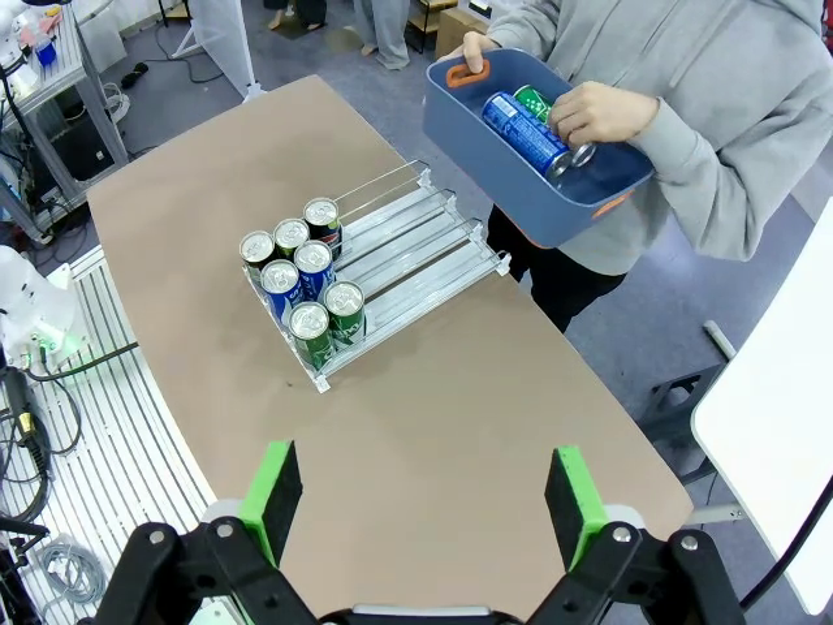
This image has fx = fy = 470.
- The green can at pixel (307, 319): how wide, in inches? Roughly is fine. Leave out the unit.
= 2
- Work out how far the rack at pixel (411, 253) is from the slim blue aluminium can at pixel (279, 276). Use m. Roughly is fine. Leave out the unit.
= 0.27
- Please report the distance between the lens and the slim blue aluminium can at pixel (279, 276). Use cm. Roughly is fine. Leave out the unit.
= 60
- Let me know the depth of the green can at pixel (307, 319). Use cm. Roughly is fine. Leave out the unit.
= 58
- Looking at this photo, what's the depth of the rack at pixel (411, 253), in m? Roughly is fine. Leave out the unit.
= 0.79
